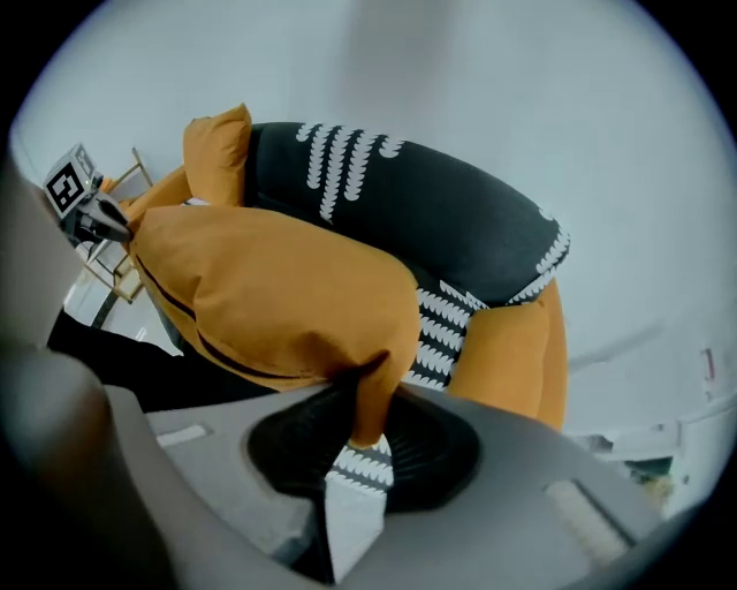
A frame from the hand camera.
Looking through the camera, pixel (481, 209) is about 328 millimetres away.
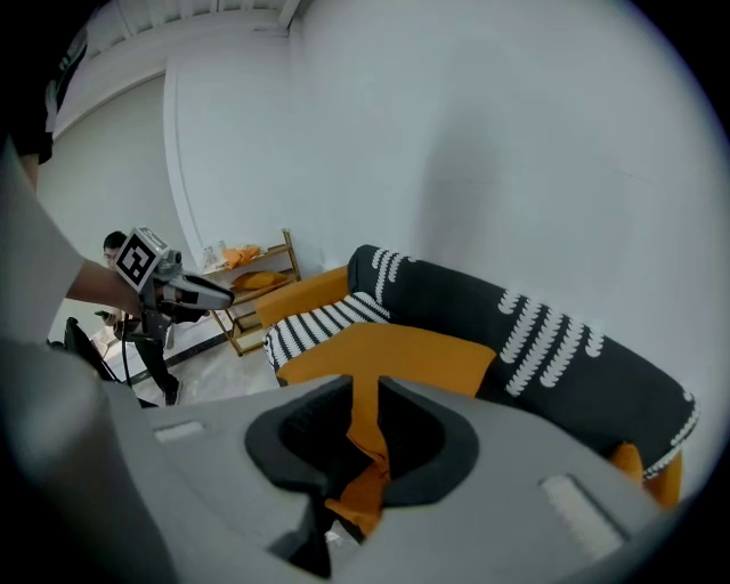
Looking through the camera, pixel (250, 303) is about 1372 millimetres away.
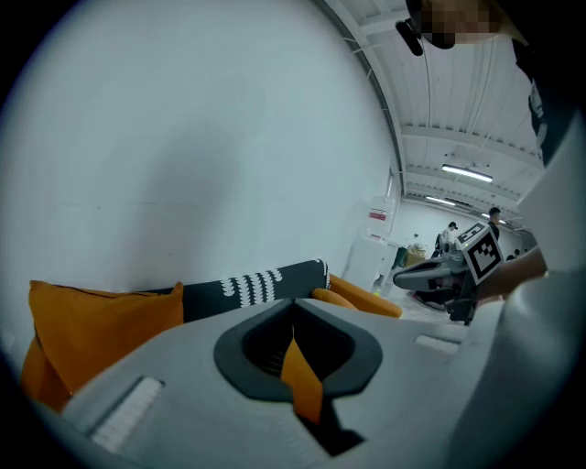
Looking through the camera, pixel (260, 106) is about 443 millimetres away.
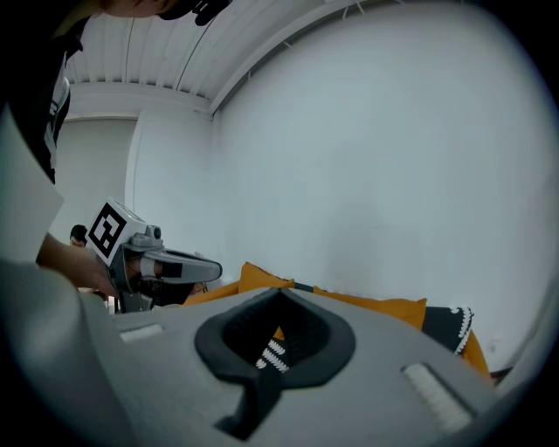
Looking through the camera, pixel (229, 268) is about 1489 millimetres away.
